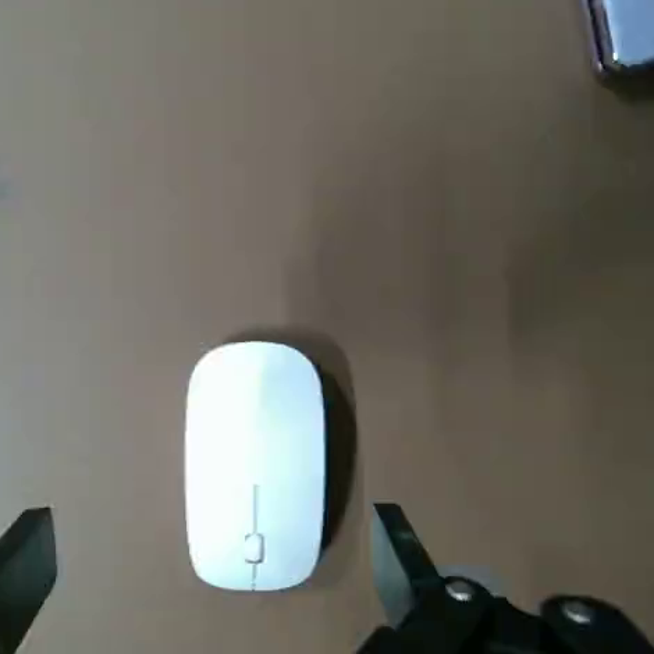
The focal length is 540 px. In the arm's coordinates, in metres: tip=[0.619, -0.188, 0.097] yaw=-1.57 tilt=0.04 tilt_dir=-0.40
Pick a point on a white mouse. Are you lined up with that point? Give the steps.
White mouse: pixel (255, 411)
Where the gripper would land: (224, 441)
Offset right in the picture ≈ 0.013 m
Offset up in the picture ≈ 0.013 m
Picture right, in the arm's axes = (cos(yaw), sin(yaw)) = (cos(-1.57), sin(-1.57)) = (0.001, -1.000)
Picture up, in the arm's axes = (-sin(yaw), cos(yaw)) = (1.000, 0.001)
Move = offset right · picture right + offset up · picture up = 0.013 · (0.001, -1.000) + 0.013 · (1.000, 0.001) = (0.013, -0.013) m
Goal = tip + move = (0.619, -0.188) + (0.013, -0.013) = (0.632, -0.201) m
Distance to move = √(0.013² + (-0.013)²) = 0.018 m
Lined up (within 0.02 m)? 0.018 < 0.02, so yes
